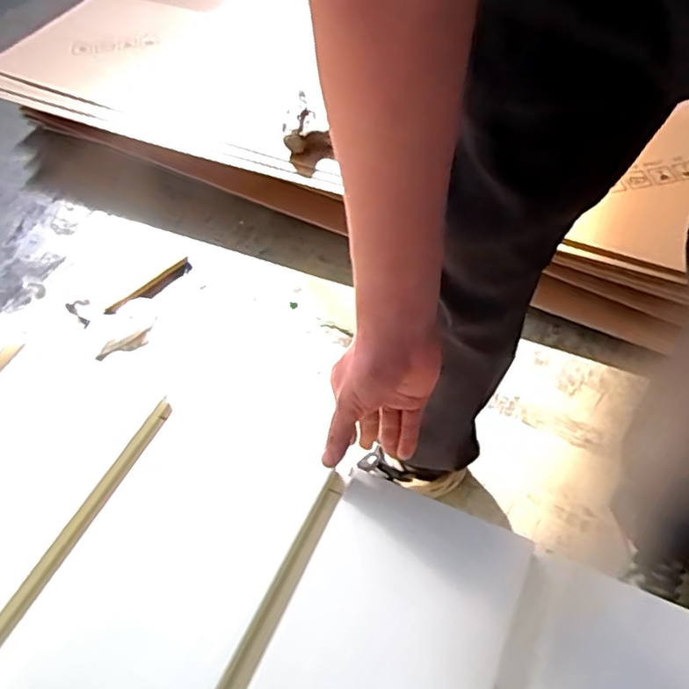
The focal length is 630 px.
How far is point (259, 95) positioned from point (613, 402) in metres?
1.229

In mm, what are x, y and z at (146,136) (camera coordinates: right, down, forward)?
(-477, -500, 1510)

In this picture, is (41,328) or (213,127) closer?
(41,328)

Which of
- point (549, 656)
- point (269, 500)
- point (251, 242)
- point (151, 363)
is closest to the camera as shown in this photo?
point (549, 656)

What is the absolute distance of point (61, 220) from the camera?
1359 millimetres

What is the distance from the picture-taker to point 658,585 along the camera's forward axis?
0.805 metres

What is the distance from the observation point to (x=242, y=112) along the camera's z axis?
1.694 m

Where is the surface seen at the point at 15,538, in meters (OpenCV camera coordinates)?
(-0.523, 0.308, 0.998)

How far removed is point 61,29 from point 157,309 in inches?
32.51

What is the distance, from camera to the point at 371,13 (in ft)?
0.993

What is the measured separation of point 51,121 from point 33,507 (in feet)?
3.010

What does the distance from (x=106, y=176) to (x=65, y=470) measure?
667mm

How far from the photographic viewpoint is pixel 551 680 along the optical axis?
0.429 m

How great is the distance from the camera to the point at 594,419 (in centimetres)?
106.4

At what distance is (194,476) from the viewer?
105.0cm

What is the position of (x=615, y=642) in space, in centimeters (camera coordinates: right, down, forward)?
(18.9, 20.8, 43.7)

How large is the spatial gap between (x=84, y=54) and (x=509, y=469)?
4.265 ft

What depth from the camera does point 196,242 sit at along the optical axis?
127.3 cm

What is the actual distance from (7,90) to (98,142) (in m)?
0.220

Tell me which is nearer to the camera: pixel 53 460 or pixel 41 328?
pixel 53 460

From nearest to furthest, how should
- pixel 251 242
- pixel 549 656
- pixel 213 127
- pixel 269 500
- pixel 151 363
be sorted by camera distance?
pixel 549 656 → pixel 269 500 → pixel 151 363 → pixel 251 242 → pixel 213 127

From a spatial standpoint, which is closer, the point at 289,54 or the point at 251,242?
the point at 251,242

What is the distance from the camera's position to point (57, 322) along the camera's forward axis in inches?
45.87
